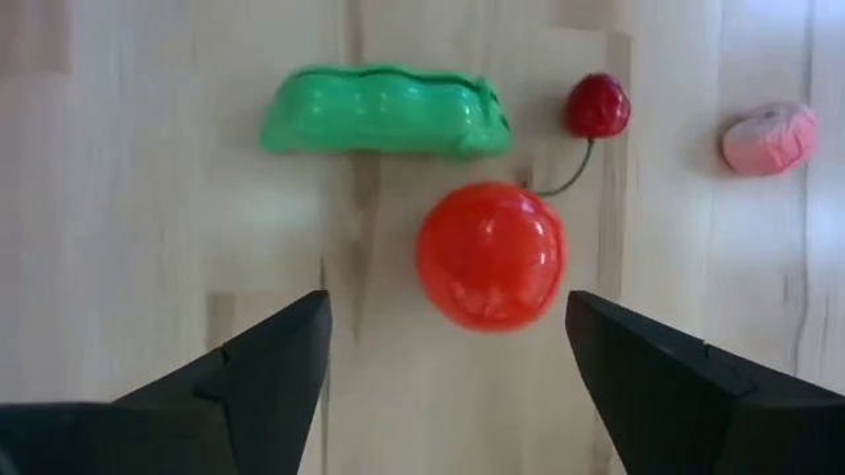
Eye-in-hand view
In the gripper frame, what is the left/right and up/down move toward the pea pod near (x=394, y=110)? Left 0.8 inches / up 1.8 inches
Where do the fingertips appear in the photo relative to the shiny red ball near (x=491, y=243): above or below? Below
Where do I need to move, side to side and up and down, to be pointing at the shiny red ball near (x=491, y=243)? Right 0.5 inches / up 0.1 inches
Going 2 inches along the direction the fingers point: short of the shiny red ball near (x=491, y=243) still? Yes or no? No
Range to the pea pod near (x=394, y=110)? 5.6 inches
